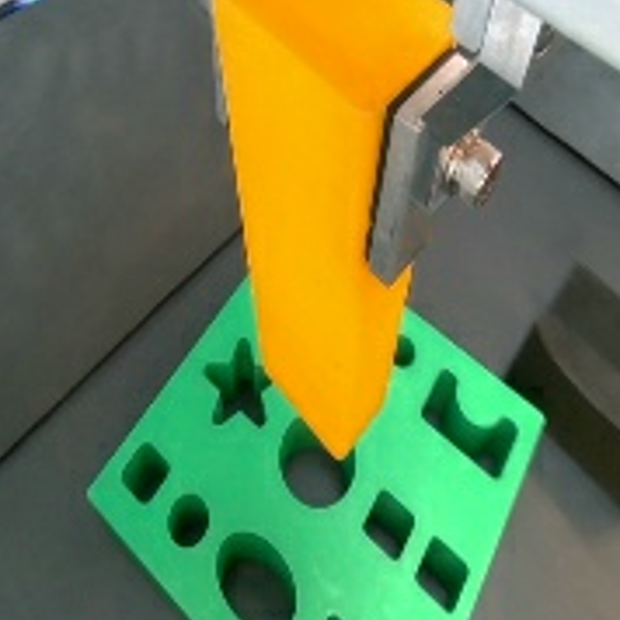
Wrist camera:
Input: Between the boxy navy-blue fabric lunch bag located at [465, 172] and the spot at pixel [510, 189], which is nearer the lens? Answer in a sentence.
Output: The camera can't see the boxy navy-blue fabric lunch bag from here.
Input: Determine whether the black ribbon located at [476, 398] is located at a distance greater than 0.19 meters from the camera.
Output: I can't tell, because I don't see any black ribbon.
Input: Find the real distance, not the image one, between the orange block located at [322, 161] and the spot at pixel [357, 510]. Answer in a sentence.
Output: Measured in 3D, the distance from the orange block located at [322, 161] to the spot at pixel [357, 510] is 0.267 meters.
